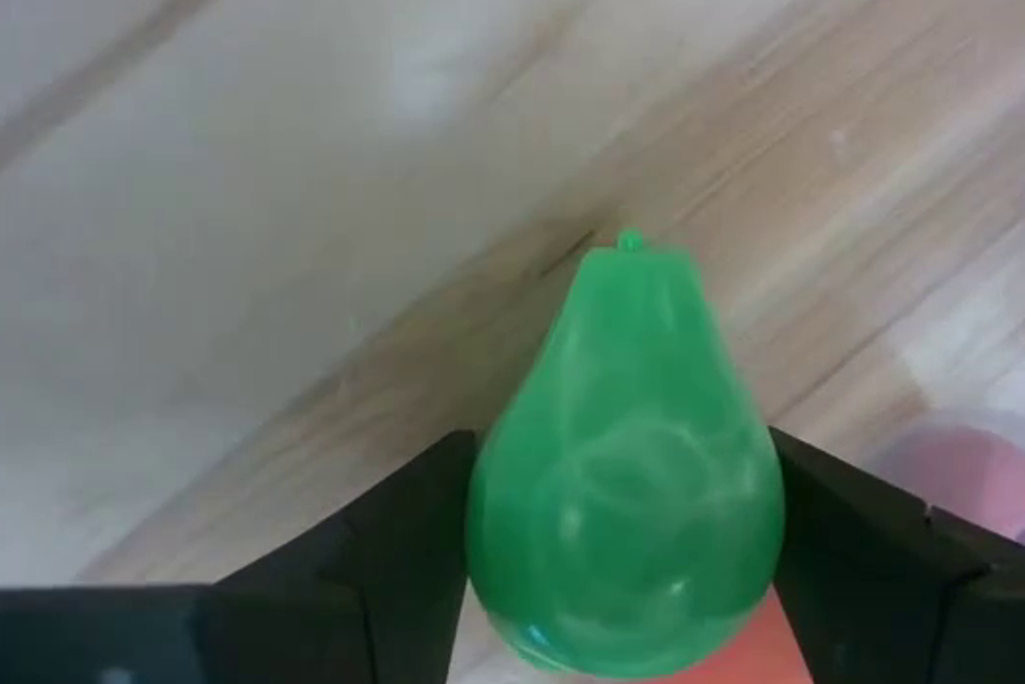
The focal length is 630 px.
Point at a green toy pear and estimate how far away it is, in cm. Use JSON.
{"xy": [624, 502], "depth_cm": 7.7}
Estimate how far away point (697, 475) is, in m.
0.08
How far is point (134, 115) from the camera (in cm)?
7.1
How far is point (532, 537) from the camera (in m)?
0.08
